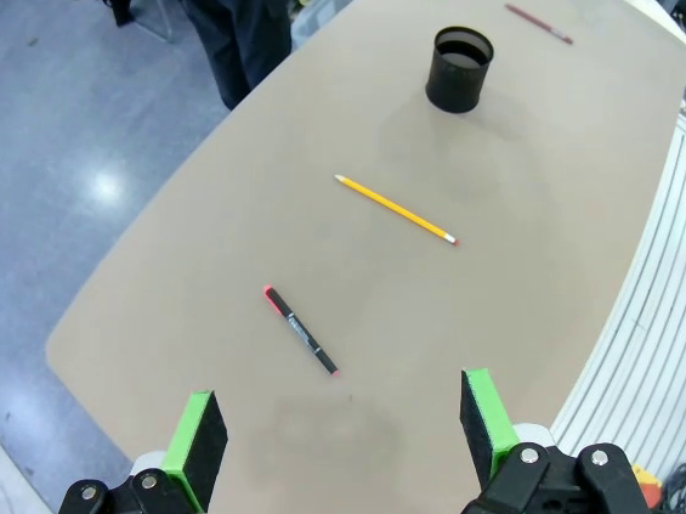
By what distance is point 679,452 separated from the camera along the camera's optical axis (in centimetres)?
54.7

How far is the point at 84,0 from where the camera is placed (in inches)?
86.02

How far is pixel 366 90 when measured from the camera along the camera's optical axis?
627 millimetres

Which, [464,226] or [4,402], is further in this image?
[4,402]

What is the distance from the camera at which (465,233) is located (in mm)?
548

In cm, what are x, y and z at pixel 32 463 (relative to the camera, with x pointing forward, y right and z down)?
(133.4, -126.7, 83.1)

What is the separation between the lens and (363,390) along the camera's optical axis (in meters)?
0.49

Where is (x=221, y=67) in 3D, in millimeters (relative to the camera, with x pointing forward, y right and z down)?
(1332, -398, -629)

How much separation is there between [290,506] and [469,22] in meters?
0.78

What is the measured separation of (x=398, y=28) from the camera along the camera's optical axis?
26.37 inches

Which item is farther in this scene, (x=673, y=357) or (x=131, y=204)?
(x=131, y=204)

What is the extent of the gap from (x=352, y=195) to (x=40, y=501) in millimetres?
1752

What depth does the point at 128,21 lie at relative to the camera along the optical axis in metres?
2.03

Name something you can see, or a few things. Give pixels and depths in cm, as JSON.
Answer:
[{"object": "dark red pen", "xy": [538, 23], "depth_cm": 67.0}, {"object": "yellow pencil", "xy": [393, 207], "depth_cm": 56.0}, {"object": "pen holder", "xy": [460, 71], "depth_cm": 52.2}]

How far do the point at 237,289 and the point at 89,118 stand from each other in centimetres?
184.0

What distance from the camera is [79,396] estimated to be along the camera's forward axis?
49.9cm

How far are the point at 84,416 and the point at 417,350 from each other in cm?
147.9

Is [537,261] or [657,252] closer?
[537,261]
